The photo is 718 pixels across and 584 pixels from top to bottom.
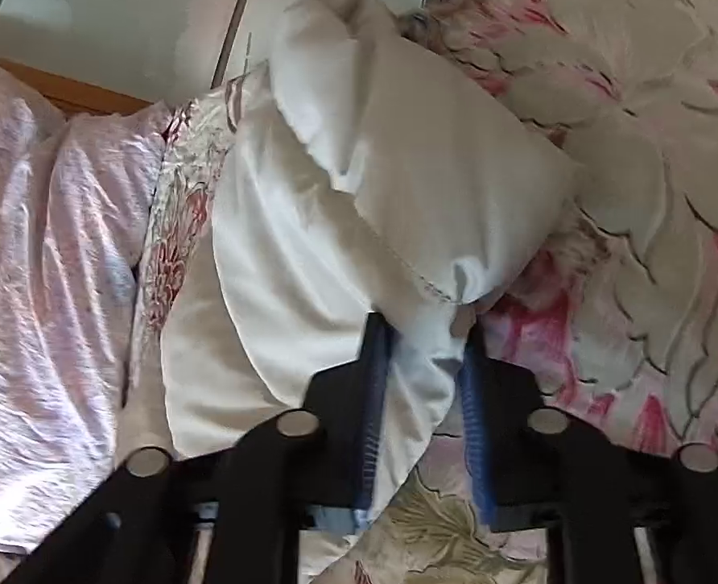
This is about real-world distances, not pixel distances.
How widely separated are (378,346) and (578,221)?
5.9 centimetres

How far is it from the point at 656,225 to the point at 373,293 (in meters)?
0.071

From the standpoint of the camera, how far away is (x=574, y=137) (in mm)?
119

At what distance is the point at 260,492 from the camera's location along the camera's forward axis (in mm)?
71

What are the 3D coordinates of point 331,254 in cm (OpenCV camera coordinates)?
(-0.8, -1.0, 13.5)

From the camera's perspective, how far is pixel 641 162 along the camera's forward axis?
103 millimetres

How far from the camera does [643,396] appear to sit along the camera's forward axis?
0.330 feet

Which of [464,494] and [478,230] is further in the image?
[464,494]

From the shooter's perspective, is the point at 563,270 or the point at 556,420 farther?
the point at 563,270

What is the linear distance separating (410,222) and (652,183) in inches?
2.38

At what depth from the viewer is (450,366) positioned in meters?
0.122

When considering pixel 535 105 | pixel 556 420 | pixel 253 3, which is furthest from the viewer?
pixel 253 3

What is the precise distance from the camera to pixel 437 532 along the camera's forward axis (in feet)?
0.487

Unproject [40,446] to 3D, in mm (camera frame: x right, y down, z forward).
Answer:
(-373, 196, 475)

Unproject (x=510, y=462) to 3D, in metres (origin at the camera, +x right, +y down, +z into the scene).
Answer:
(0.025, 0.030, 0.078)

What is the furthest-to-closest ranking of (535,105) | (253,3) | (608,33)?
(253,3) > (535,105) > (608,33)

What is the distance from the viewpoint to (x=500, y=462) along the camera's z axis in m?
0.079

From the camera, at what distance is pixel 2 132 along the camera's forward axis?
1.473ft

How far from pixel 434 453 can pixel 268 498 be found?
0.091 meters

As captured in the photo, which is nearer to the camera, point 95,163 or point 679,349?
point 679,349

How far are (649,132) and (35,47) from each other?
1066mm

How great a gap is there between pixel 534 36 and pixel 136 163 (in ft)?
1.438

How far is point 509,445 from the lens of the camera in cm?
8.2
